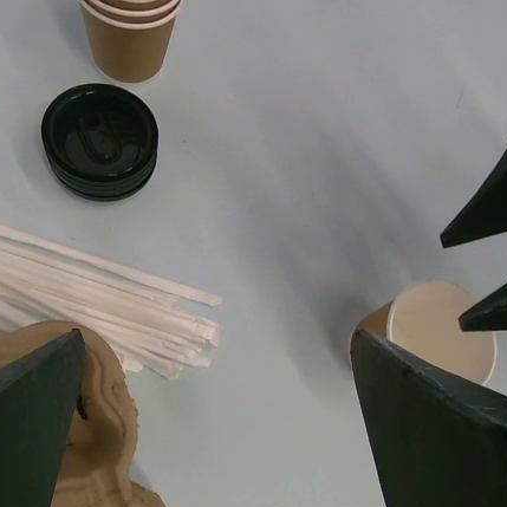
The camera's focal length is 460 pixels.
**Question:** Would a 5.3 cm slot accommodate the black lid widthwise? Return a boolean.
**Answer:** False

